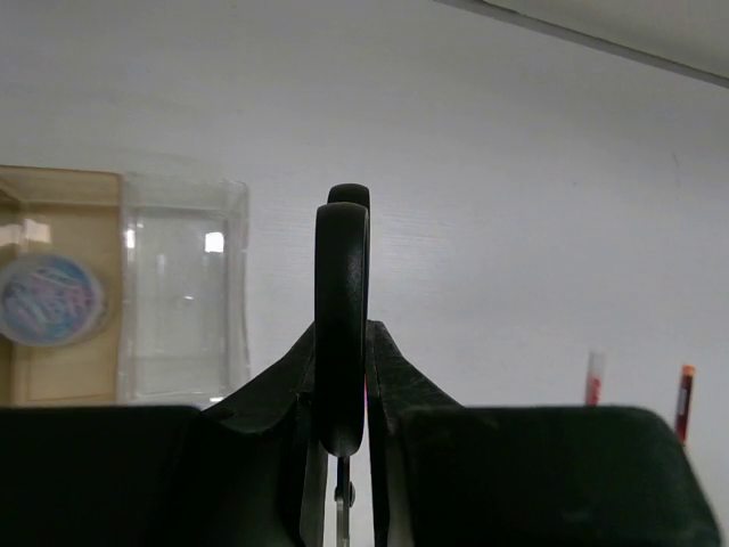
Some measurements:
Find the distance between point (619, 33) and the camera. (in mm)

540

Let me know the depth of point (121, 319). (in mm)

334

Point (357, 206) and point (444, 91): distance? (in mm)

402

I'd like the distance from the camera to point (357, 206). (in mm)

101

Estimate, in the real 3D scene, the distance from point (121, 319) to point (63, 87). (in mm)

184

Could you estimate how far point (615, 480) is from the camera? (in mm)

30

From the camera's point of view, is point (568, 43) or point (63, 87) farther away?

point (568, 43)

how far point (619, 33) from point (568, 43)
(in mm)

78

